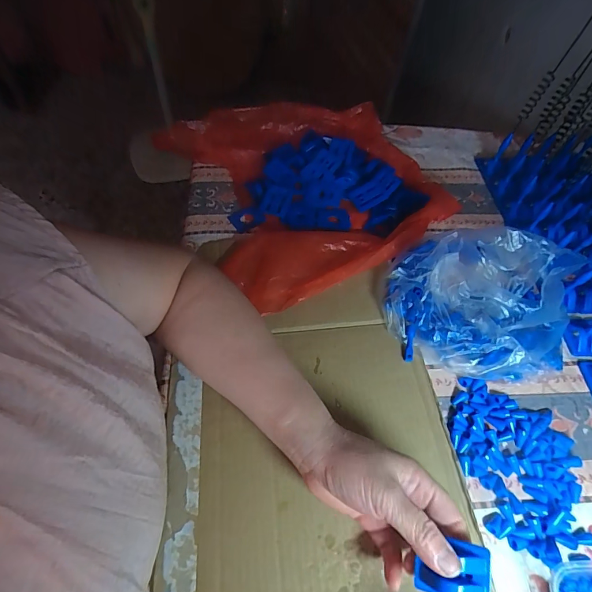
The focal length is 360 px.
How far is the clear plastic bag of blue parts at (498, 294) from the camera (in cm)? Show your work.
Edges: (383, 303), (565, 303)
Real size ≈ 18.2 cm
Apparent size = 565 - 383 = 182 px
Depth = focal length · real size / apparent size = 360 · 18.2 / 182 = 36.0 cm
